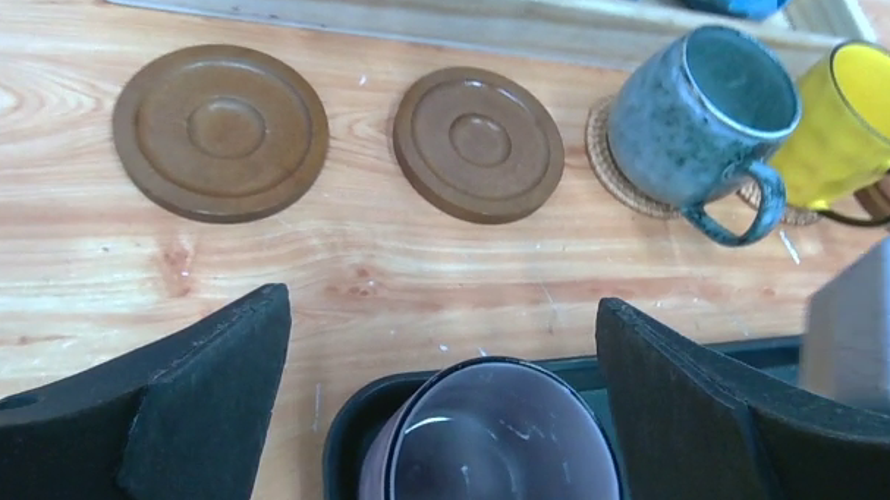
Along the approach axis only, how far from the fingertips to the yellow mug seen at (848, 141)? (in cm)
About 19.3 centimeters.

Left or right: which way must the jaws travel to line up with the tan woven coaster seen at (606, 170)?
Right.

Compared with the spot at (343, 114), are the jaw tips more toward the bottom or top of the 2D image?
Bottom.

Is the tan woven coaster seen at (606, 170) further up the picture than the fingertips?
Yes.

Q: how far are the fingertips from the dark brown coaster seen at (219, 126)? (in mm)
About 216 millimeters.

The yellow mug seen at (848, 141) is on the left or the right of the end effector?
Right.

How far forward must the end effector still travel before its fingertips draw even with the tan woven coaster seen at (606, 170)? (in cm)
About 19.7 centimeters.

